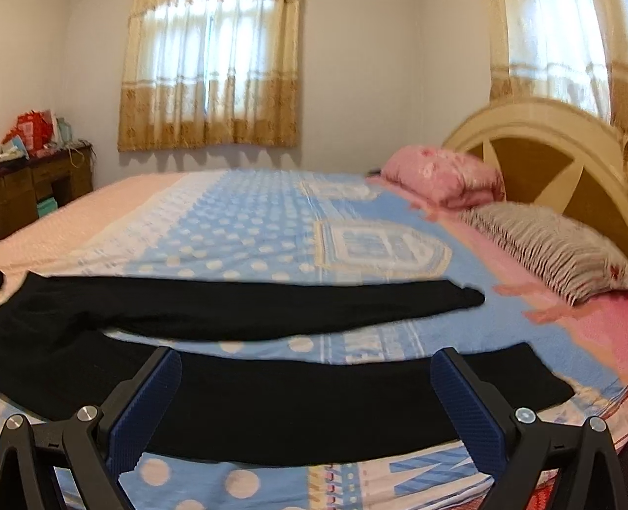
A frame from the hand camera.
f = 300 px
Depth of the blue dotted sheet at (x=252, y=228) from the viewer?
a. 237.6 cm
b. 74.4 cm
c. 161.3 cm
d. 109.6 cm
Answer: b
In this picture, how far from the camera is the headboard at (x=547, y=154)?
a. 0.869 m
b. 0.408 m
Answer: a
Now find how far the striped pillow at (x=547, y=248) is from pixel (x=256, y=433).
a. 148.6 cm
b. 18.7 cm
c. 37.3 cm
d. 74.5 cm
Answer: d
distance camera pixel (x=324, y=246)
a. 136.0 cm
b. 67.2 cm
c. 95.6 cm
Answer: b
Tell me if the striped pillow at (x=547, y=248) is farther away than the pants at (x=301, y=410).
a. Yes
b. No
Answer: a
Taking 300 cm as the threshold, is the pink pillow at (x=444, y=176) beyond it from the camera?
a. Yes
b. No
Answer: b
